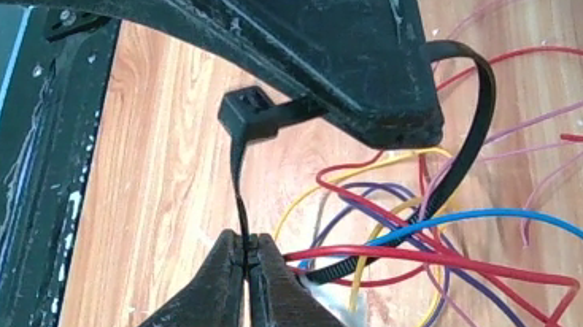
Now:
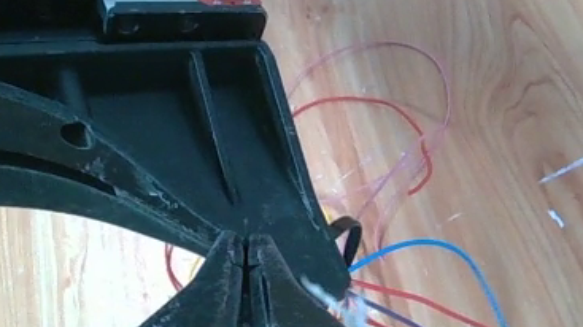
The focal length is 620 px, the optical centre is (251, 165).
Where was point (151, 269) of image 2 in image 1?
[255, 207]
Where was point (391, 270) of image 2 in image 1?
[535, 259]
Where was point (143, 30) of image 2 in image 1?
moved
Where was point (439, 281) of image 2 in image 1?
out of view
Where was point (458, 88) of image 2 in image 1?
out of view
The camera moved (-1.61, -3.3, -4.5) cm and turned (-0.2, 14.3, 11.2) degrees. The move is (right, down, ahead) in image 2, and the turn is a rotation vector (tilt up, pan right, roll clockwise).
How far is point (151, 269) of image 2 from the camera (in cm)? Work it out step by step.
Match in image 1: (255, 207)
Lens distortion: small
Corrected for the turn = (255, 207) rotated by (0.2, -14.3, -11.2) degrees = (107, 220)
Disparity in y = 220 - 269 = -49 px
Pixels from centre = 220 - 165 = 55 px
Depth = (focal length × move down - pixels from centre × move ahead) / disparity = (620 × (-3.3) - 55 × (-4.5)) / (-49) = (-2046 - (-247.5)) / (-49) = -1798.5 / (-49) = 36.7 cm
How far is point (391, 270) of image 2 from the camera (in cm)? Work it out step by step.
Match in image 1: (535, 259)
Lens distortion: small
Corrected for the turn = (535, 259) rotated by (0.2, -14.3, -11.2) degrees = (376, 211)
Disparity in y = 211 - 270 = -59 px
Pixels from centre = 211 - 165 = 46 px
Depth = (focal length × move down - pixels from centre × move ahead) / disparity = (620 × (-3.3) - 46 × (-4.5)) / (-59) = (-2046 - (-207)) / (-59) = -1839 / (-59) = 31.2 cm
